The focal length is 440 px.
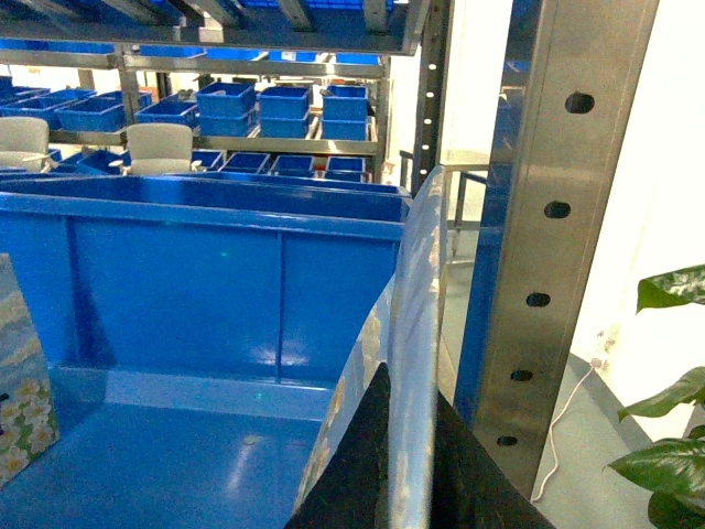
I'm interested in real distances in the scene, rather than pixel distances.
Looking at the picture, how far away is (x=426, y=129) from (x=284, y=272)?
54.2 centimetres

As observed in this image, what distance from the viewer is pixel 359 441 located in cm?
7.3

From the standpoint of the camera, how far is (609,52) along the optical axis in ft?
0.61

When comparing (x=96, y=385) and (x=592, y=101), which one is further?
(x=96, y=385)

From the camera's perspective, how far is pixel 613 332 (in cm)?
153.9

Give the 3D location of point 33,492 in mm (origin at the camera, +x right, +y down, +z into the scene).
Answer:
(-231, 154, 309)

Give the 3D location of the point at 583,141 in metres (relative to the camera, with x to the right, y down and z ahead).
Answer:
(0.101, -0.060, 0.201)

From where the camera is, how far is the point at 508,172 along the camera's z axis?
0.21 meters

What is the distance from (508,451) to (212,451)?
234 mm

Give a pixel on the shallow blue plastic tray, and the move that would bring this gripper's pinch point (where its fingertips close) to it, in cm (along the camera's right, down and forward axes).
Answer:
(165, 463), offset (-16.4, 12.7, 24.4)

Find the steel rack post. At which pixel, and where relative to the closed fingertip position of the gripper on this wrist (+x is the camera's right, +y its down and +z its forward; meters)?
[551,220], offset (0.083, -0.049, 0.115)

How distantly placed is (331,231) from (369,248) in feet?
0.12

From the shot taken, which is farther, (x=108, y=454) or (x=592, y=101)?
(x=108, y=454)

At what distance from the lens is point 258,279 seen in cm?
39.4

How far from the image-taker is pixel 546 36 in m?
0.19

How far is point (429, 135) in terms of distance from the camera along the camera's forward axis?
0.83 m

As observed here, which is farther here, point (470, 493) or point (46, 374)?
point (46, 374)

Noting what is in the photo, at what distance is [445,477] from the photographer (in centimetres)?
6.8

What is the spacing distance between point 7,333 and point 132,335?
11.1 centimetres

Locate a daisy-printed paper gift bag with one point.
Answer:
(410, 331)
